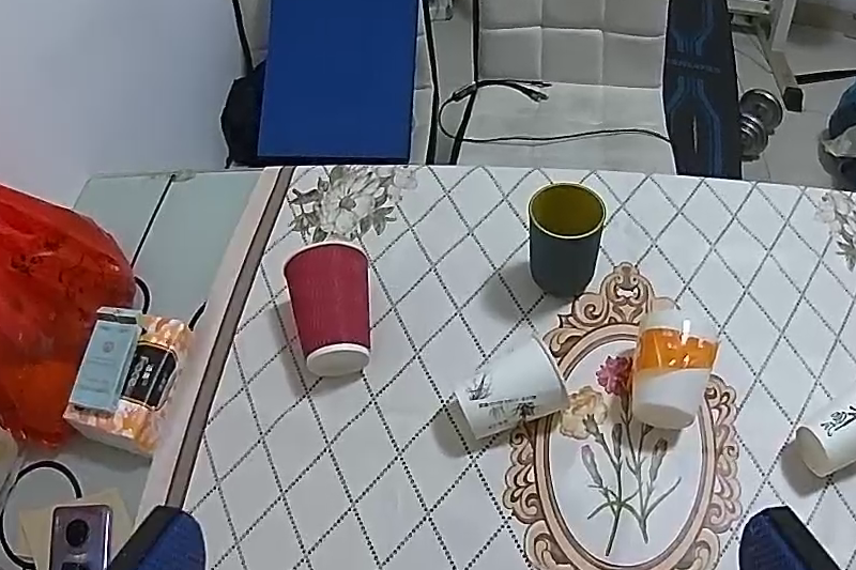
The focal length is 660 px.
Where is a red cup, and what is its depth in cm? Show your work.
Position in the image: (323, 275)
Edge pixels: (323, 242), (333, 376)
Apparent size = sqrt((333 - 323)**2 + (376 - 242)**2) = 134 px
Real size ~ 12.8 cm
Depth = focal length * real size / apparent size = 660 * 12.8 / 134 = 63.0 cm
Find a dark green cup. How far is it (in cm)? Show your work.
Position in the image: (567, 217)
Edge pixels: (567, 183), (567, 297)
Apparent size = 297 - 183 = 114 px
Real size ~ 11.7 cm
Depth = focal length * real size / apparent size = 660 * 11.7 / 114 = 67.7 cm
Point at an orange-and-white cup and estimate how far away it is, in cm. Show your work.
Position in the image: (674, 342)
Edge pixels: (662, 427), (684, 307)
Apparent size = sqrt((684 - 662)**2 + (427 - 307)**2) = 122 px
Real size ~ 11.2 cm
Depth = focal length * real size / apparent size = 660 * 11.2 / 122 = 60.6 cm
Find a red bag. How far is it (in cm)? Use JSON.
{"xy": [14, 275], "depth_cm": 54.1}
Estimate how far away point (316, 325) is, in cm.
59.8
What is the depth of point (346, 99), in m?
1.159
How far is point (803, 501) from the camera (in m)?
0.536
